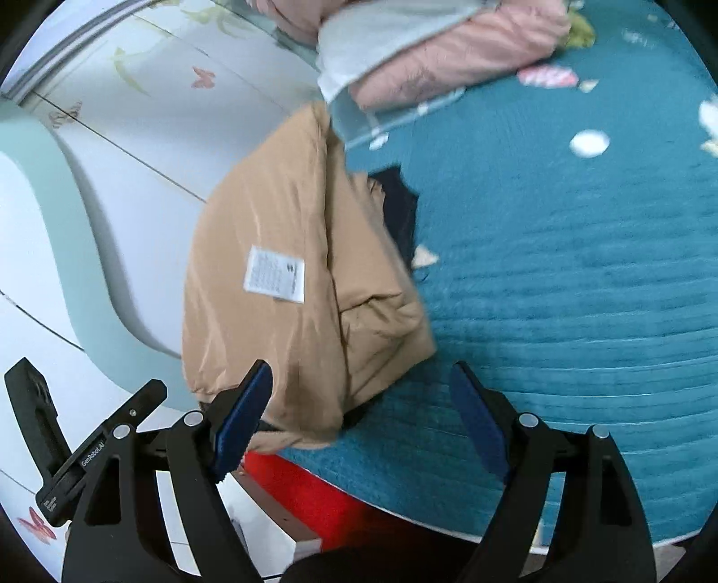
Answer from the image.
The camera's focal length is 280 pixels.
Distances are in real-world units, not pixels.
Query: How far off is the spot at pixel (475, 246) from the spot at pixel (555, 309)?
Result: Around 10.9 cm.
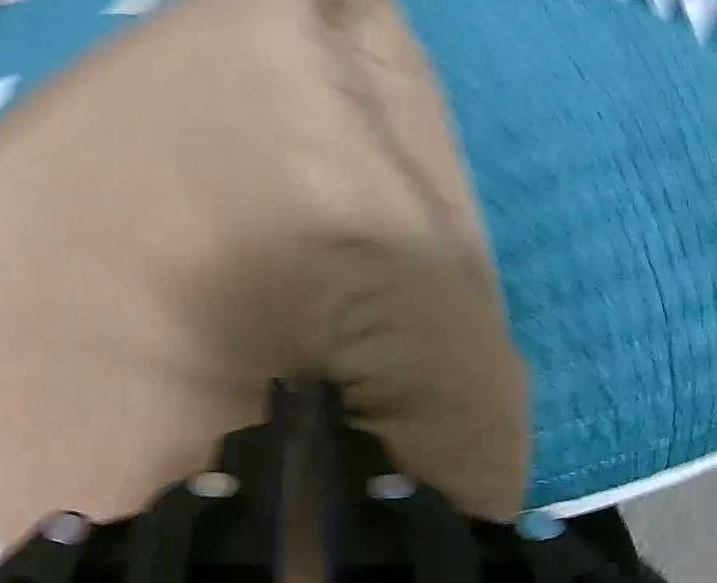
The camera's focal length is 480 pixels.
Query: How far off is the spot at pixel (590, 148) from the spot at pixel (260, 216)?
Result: Around 13.2 cm.
